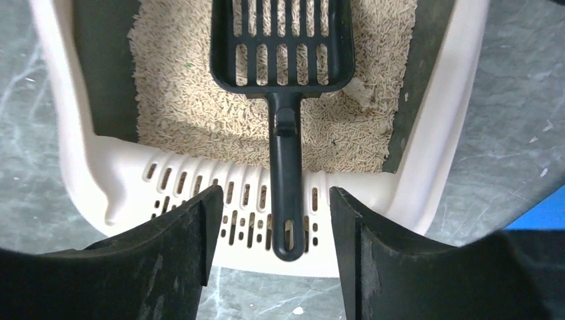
**Which way, and how far, should the hand shift sideways to be centered on the black slotted scoop?**
Seen from the wrist camera, the black slotted scoop is offset from the fingertips by 0.004 m to the right.

**What forward advance puts the fingertips level with the black slotted scoop?**
The fingertips would come level with the black slotted scoop after a forward move of 0.078 m.

